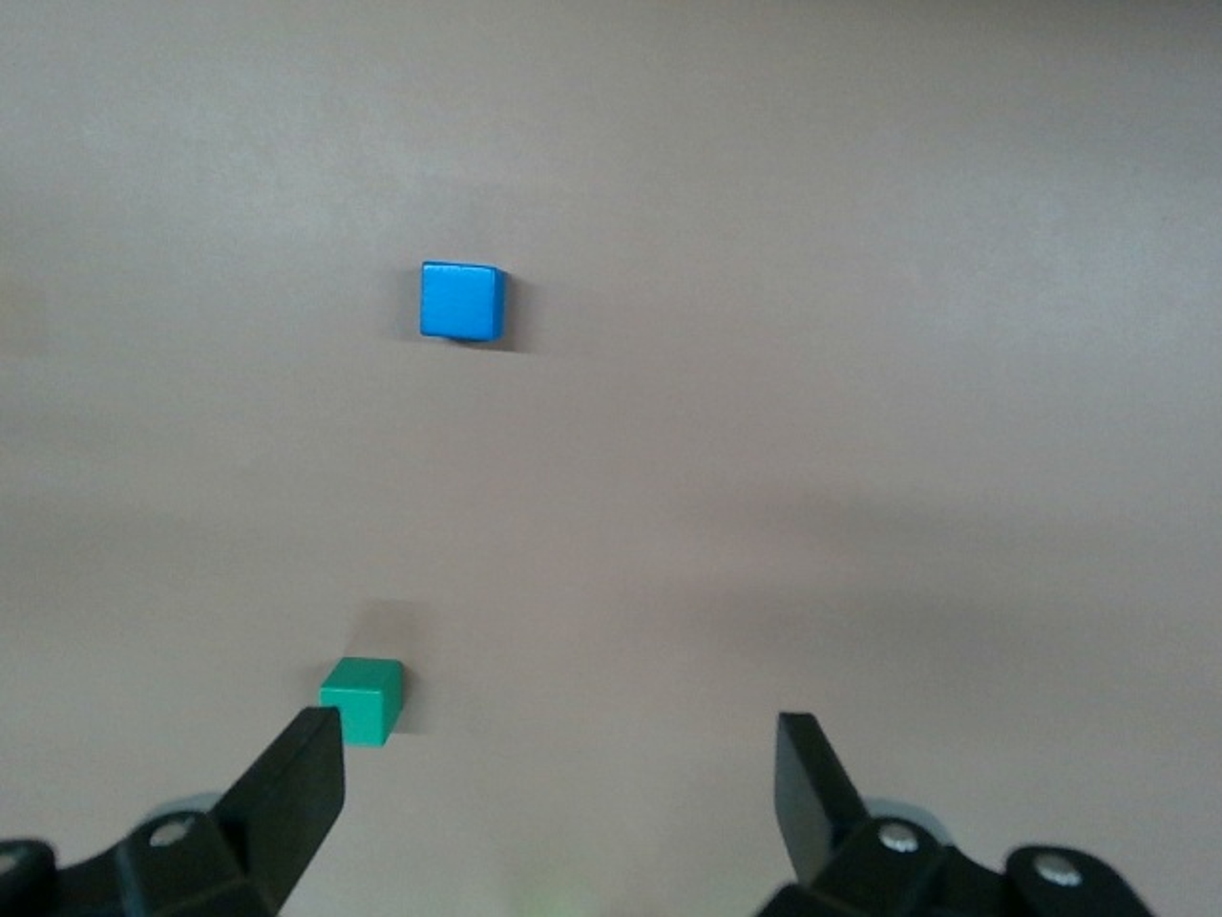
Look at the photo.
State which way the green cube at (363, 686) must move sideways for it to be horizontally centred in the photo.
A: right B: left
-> A: right
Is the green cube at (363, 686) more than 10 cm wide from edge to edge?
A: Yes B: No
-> B: No
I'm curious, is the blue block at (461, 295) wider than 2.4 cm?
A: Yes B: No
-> A: Yes
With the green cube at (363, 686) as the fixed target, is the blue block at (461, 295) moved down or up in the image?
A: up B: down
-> B: down
